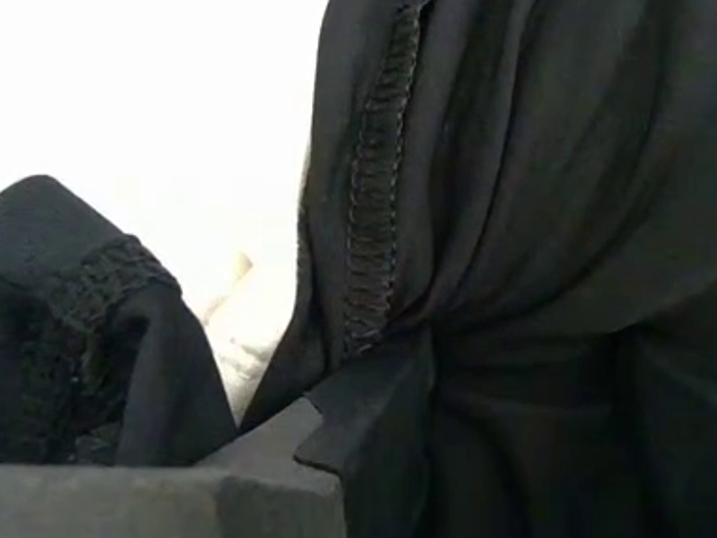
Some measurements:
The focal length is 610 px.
Q1. depth from camera for the stitched hem near column 386, row 149
Report lengths in mm. Just the number.
A1. 92

Q2. How far from the camera would you say the black garment near column 518, row 375 is in mm? Just the number.
A2. 100

Q3. What's the camera depth reading for the spot at column 256, row 194 in mm? Just the number.
A3. 105

Q4. Estimate how far from the lens the spot at column 413, row 143 is. Report lengths in mm. Just the number.
A4. 92

